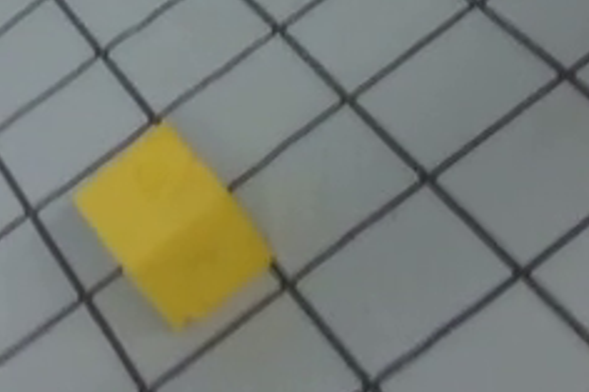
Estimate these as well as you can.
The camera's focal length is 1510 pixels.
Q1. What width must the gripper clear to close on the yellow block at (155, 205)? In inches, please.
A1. 1.3 in.

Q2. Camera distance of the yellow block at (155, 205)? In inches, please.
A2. 15.7 in.

